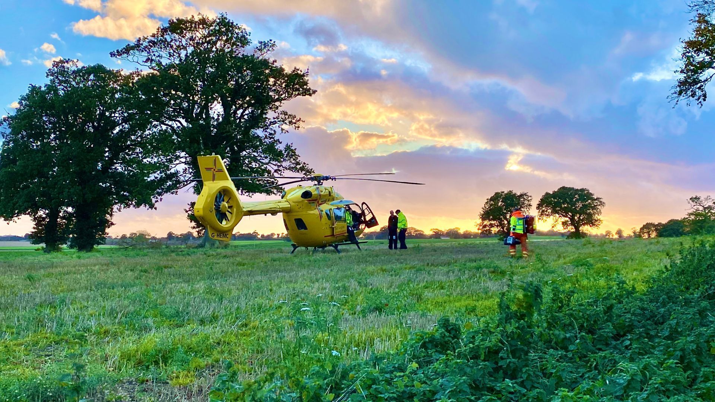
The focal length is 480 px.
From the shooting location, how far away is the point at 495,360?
4664 millimetres

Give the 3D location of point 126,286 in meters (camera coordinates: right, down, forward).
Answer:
(-5.54, 2.06, 11.61)

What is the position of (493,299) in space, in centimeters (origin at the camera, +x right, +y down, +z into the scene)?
(257, 185, 909)

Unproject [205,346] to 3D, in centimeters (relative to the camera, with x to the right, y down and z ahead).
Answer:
(-189, 181, 601)

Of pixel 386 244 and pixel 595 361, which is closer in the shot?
pixel 595 361

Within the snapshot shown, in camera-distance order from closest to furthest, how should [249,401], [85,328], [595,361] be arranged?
1. [249,401]
2. [595,361]
3. [85,328]

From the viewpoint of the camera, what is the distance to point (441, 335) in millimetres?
5188

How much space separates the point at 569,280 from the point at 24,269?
17.4 metres

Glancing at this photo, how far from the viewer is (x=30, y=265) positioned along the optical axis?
18.1 metres

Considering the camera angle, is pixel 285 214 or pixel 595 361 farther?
pixel 285 214

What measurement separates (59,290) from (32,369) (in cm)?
643

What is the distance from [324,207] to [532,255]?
9783mm

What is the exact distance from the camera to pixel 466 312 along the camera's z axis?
7930mm

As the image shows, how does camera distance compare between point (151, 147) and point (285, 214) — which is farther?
point (151, 147)

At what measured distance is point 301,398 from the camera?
4055 mm

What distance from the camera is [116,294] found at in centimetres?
1019

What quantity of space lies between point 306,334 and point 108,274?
10.7m

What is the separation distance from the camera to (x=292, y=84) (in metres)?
37.6

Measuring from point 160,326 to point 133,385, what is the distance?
246 cm

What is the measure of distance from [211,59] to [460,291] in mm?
30524

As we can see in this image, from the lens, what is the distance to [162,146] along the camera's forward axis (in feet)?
107

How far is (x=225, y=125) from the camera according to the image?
1363 inches

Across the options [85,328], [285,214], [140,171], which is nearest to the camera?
[85,328]
